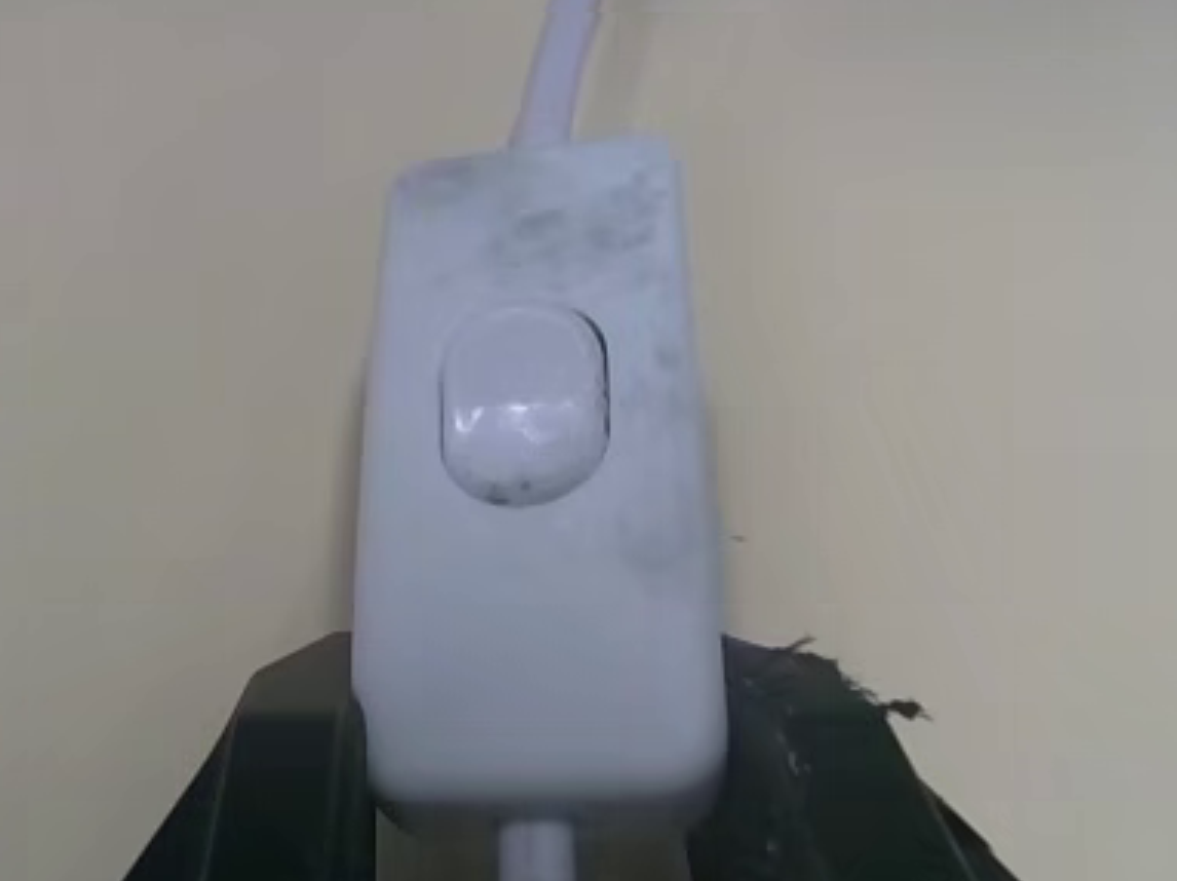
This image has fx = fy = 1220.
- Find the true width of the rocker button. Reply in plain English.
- Somewhere near 1cm.
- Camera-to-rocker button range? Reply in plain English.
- I'd estimate 8cm.
